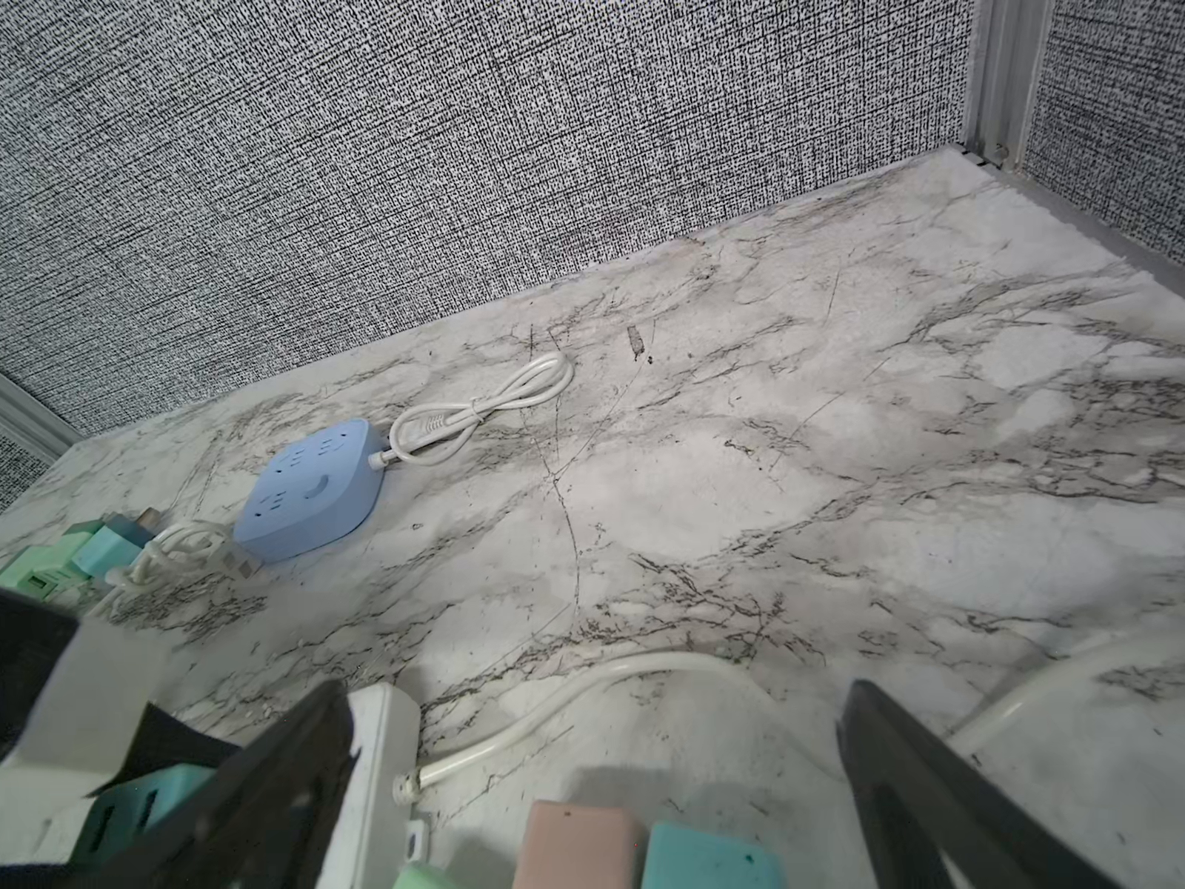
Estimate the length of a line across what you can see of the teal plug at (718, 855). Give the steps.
Real size ~ 4.1 cm
Edge pixels: (646, 855), (776, 855)
Size in the image = 776 - 646 = 130 px
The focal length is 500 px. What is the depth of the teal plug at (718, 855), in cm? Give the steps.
Distance from the camera = focal length * real size / size in the image = 500 * 4.1 / 130 = 15.8 cm
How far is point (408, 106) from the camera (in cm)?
43.8
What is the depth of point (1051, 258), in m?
0.313
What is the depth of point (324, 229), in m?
0.510
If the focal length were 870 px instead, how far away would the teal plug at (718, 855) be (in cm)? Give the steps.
Distance from the camera = focal length * real size / size in the image = 870 * 4.1 / 130 = 27.4 cm
